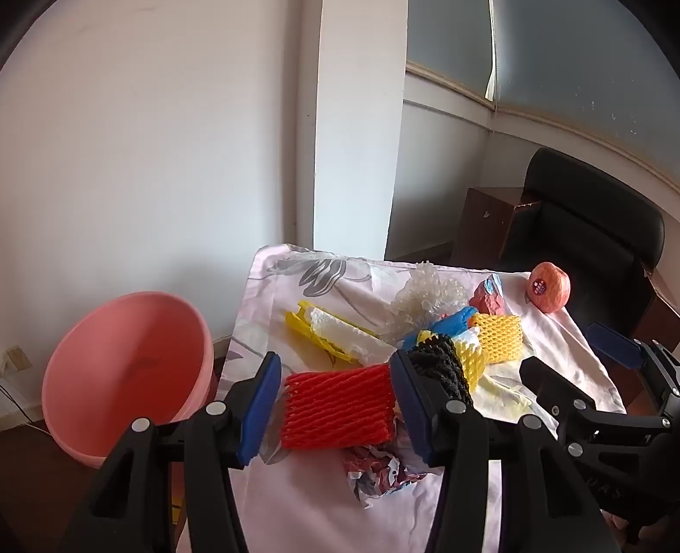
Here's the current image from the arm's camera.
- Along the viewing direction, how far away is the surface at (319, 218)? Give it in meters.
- 0.672 meters.
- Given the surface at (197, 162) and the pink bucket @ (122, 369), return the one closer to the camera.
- The pink bucket @ (122, 369).
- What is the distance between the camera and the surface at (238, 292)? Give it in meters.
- 0.763 meters.
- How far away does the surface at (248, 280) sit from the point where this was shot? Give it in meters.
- 0.356 meters.
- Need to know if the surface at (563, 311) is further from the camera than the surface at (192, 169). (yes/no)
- No.
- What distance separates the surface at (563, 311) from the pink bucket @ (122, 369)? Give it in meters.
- 0.699 meters.
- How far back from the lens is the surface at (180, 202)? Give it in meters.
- 0.543 meters.
